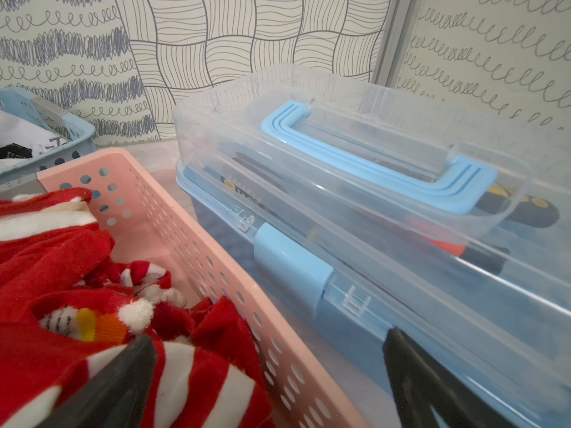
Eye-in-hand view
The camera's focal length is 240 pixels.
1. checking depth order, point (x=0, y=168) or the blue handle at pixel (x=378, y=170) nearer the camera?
the blue handle at pixel (x=378, y=170)
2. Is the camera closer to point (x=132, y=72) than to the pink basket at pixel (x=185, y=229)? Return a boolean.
false
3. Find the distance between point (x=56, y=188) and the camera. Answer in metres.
0.166 metres
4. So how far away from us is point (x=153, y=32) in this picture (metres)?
0.313 metres
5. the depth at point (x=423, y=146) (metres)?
0.140 metres
